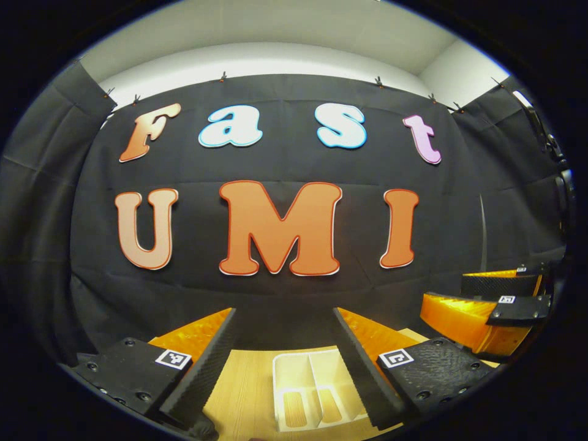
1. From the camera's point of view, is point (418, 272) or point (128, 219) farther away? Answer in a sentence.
Between point (128, 219) and point (418, 272), the object deeper in the scene is point (418, 272).
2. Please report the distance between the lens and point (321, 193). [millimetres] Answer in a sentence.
Looking through the camera, point (321, 193) is about 618 mm away.
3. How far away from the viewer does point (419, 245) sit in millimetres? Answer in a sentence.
In camera coordinates, point (419, 245) has a depth of 669 mm.
